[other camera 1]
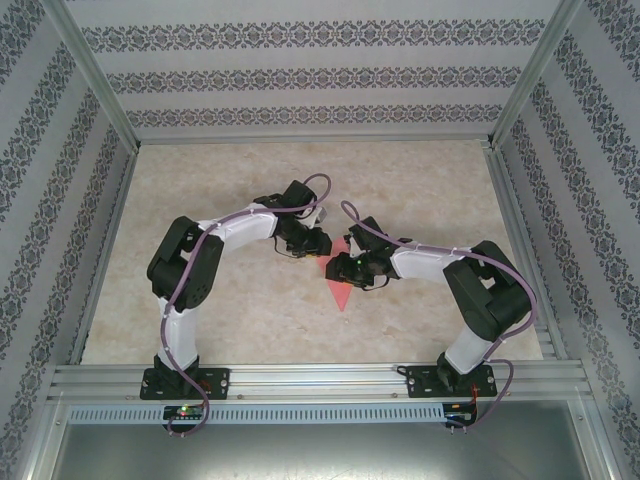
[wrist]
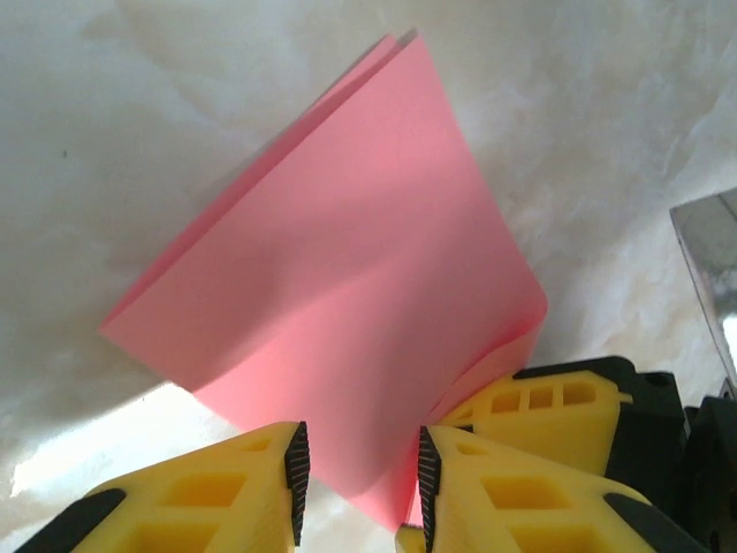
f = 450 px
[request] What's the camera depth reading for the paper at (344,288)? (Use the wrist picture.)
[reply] ~12.4 centimetres
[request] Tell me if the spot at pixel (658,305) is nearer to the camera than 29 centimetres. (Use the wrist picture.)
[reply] Yes
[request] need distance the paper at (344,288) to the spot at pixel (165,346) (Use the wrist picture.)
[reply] ~4.7 centimetres
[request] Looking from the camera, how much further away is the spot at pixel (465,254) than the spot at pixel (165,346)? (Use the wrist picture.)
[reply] ~4.4 centimetres
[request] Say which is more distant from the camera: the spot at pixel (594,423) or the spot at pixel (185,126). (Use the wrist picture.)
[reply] The spot at pixel (594,423)
